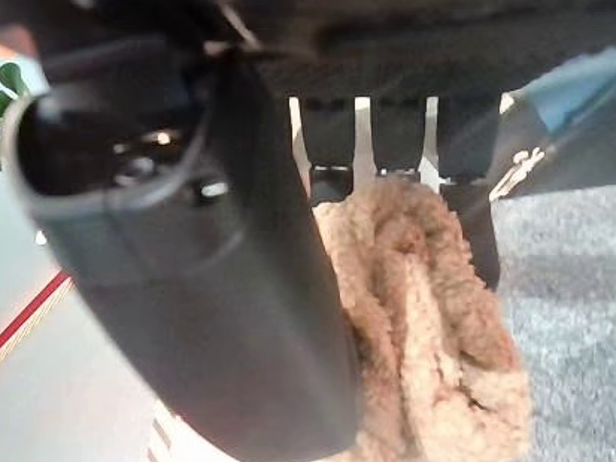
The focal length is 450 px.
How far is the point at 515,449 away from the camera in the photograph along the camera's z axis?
0.092 metres

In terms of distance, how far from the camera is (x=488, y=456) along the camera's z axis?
91 mm

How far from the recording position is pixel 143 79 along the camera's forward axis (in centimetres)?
5.4

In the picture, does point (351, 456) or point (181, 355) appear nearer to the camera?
point (181, 355)

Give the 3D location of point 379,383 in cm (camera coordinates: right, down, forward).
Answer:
(1.5, 3.1, 9.0)

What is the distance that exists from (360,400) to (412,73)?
0.061 meters

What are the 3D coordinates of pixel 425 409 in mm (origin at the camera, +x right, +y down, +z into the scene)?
(24, 37, 90)

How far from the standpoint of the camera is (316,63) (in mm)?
61

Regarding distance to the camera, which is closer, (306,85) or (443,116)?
(306,85)

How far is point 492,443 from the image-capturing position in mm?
91

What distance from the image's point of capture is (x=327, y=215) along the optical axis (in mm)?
111

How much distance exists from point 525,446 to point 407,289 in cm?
4.2

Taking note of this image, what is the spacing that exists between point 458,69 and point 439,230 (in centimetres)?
4.6

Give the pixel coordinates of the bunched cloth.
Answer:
[433,334]

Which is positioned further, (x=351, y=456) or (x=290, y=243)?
(x=351, y=456)

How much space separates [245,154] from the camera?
57mm

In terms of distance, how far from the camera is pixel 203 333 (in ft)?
0.205
